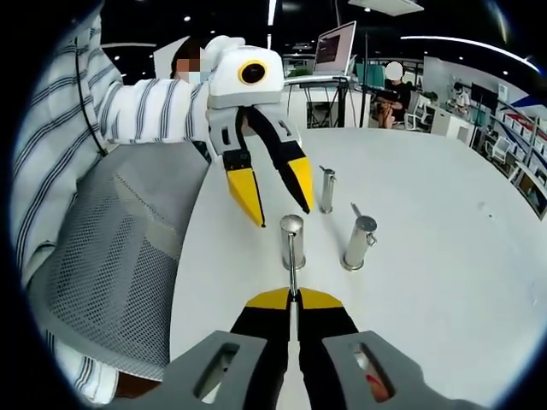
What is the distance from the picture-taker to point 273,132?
16.4 cm

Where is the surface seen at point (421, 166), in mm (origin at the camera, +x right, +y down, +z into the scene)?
(337, -107, 345)

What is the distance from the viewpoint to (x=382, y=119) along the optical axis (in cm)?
172.2

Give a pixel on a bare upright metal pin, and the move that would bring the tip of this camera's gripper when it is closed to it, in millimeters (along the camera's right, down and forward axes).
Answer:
(292,235), offset (2, -41, 20)

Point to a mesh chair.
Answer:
(112, 248)

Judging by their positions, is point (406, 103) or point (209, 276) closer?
point (209, 276)

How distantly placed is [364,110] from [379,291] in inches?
84.63

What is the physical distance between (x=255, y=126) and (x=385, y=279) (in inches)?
8.61

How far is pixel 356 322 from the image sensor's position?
136mm

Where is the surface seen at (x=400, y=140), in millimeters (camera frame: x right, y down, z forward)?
(370, -222, 467)

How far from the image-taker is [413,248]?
0.187 meters

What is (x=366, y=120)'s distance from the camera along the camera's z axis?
1.803 meters

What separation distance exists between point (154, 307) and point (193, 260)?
8.6 cm

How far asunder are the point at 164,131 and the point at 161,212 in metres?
0.137

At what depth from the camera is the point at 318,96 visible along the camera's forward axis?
5.161 ft

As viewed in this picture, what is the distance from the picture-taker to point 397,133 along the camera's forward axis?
1.711ft

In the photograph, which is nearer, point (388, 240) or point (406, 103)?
point (388, 240)

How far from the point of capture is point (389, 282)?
16.1 centimetres

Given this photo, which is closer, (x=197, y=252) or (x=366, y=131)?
(x=197, y=252)

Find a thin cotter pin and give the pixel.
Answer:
(292, 266)
